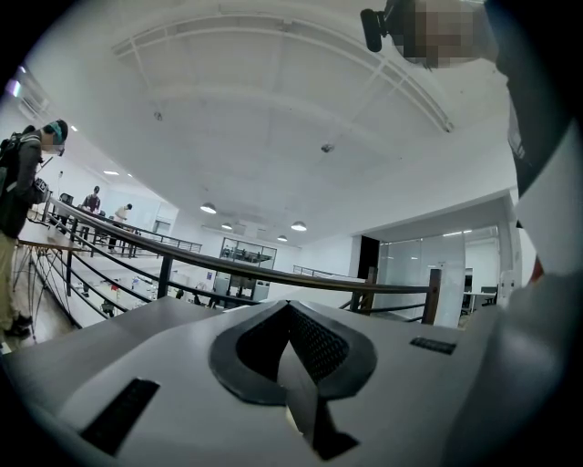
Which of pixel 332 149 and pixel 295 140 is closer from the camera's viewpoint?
pixel 332 149

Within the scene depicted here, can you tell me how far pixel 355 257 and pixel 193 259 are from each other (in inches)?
171.01

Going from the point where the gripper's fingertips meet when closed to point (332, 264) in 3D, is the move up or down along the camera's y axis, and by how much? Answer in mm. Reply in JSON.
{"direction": "down", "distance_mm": 1065}

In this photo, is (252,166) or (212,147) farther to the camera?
(252,166)

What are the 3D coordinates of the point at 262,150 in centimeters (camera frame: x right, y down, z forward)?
(-66.7, -215.4, 313.8)

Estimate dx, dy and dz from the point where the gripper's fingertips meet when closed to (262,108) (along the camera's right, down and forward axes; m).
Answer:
(-0.509, -2.454, 1.948)

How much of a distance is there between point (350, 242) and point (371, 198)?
160.3 cm

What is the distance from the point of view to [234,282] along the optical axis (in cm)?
799.0

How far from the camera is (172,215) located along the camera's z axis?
4.696 m

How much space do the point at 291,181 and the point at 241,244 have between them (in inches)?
178.32

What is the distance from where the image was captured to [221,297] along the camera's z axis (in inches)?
31.79

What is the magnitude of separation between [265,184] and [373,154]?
11.139 ft

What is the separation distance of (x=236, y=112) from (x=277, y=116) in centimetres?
86.0

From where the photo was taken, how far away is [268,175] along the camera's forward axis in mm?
4128

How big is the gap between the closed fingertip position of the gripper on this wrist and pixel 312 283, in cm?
86.5

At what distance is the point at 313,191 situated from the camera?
14.986ft

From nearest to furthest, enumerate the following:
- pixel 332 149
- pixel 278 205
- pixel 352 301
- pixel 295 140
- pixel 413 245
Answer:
1. pixel 352 301
2. pixel 332 149
3. pixel 295 140
4. pixel 413 245
5. pixel 278 205

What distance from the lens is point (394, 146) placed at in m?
2.165

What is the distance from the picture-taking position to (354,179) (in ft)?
11.573

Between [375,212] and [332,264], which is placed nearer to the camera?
[375,212]

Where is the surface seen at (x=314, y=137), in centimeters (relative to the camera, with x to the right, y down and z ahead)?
(54.5, -208.2, 255.0)

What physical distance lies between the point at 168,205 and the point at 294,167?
5.452 m

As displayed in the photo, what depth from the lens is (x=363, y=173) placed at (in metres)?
3.243

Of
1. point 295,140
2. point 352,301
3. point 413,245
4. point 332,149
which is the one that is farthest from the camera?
point 413,245

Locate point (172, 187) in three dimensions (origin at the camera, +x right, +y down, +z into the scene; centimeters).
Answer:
(-395.6, -161.4, 371.9)

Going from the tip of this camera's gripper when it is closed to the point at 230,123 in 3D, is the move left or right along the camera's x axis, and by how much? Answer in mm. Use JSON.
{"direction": "left", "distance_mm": 1287}

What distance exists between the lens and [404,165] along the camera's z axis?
2.228 m
